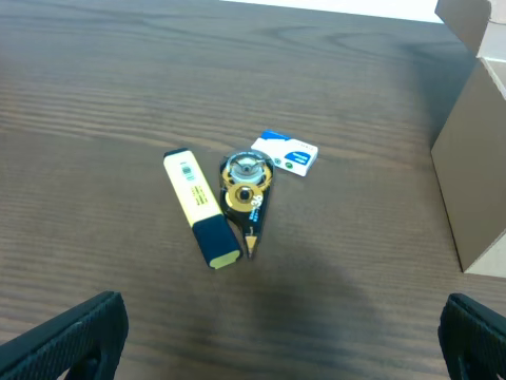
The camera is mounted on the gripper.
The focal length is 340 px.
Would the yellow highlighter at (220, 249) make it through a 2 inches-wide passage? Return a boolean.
true
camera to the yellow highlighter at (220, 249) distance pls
233 millimeters
